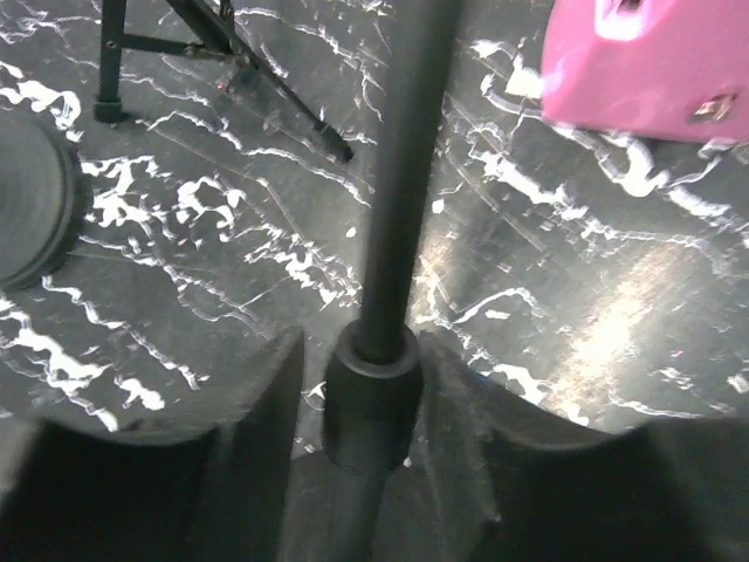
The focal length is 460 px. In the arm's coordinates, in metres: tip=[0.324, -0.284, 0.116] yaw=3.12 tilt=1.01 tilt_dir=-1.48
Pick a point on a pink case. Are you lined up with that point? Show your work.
Pink case: at (645, 63)
Spot straight below the gripper: (360, 340)
Gap right in the image ≈ 0.111 m
Gap up in the image ≈ 0.112 m
Image right, in the arm's axes = (cos(yaw), sin(yaw)) = (cos(3.12), sin(3.12)) = (-1.000, 0.022)
Image up, in the arm's axes = (-sin(yaw), cos(yaw)) = (-0.022, -1.000)
Move = gap right × image right + gap up × image up = 0.111 × (-1.000, 0.022) + 0.112 × (-0.022, -1.000) = (-0.113, -0.110) m
Target = tip + move = (0.324, -0.284) + (-0.113, -0.110) = (0.211, -0.394) m
Length of the move = √((-0.113)² + (-0.110)²) = 0.158 m
Lined up (within 0.02 m)? 0.158 ≥ 0.02, so no
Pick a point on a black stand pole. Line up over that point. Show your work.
Black stand pole: at (391, 175)
Spot straight below the gripper: (360, 340)
Gap right in the image ≈ 0.018 m
Gap up in the image ≈ 0.031 m
Image right, in the arm's axes = (cos(yaw), sin(yaw)) = (cos(3.12), sin(3.12)) = (-1.000, 0.022)
Image up, in the arm's axes = (-sin(yaw), cos(yaw)) = (-0.022, -1.000)
Move = gap right × image right + gap up × image up = 0.018 × (-1.000, 0.022) + 0.031 × (-0.022, -1.000) = (-0.019, -0.031) m
Target = tip + move = (0.324, -0.284) + (-0.019, -0.031) = (0.305, -0.315) m
Length of the move = √((-0.019)² + (-0.031)²) = 0.036 m
Lined up before moving (within 0.02 m)? 0.036 ≥ 0.02, so no
